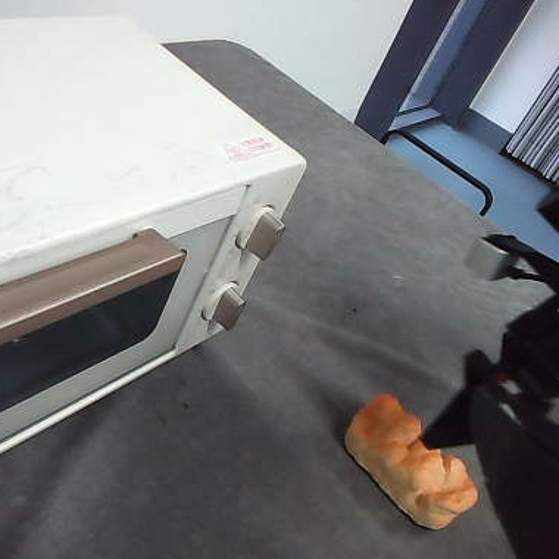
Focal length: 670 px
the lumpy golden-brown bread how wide To grasp the lumpy golden-brown bread, the gripper must open about 4.8 cm.
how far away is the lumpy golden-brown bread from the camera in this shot The picture puts the lumpy golden-brown bread at a depth of 49.1 cm.
